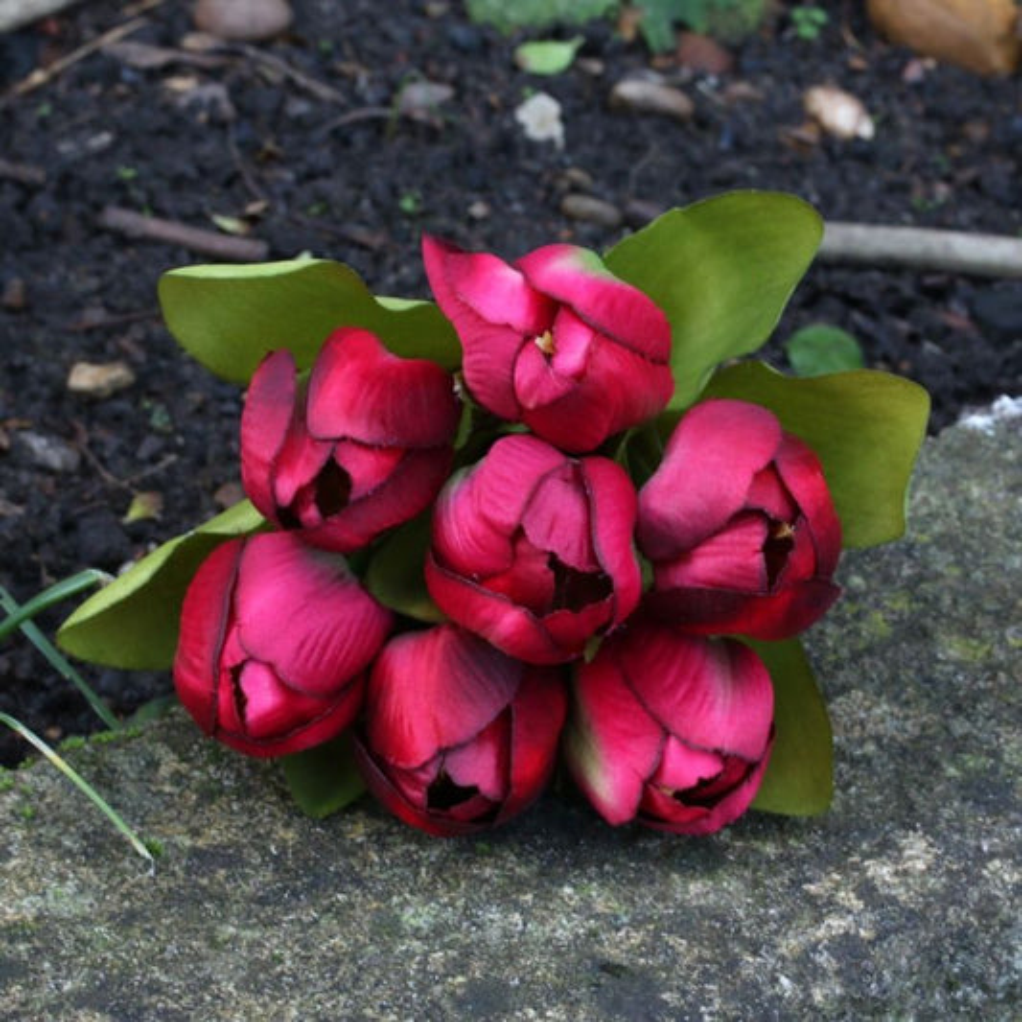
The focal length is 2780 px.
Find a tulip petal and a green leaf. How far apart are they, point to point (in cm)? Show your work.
Tulip petal: at (206, 633), depth ≈ 60.3 cm
Green leaf: at (290, 313), depth ≈ 64.0 cm
Difference across the image ≈ 7.4 cm
Depth difference = 64.0 - 60.3 = 3.7 cm
Distance = sqrt(difference across the image^2 + depth difference^2) = sqrt(7.4^2 + 3.7^2) = 8.3 cm
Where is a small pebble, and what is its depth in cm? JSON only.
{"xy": [652, 98], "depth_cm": 107.5}
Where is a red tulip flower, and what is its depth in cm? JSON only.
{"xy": [555, 340], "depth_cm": 59.6}
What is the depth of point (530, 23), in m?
1.111
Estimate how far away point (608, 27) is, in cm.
111.7
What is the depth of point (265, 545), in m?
0.610
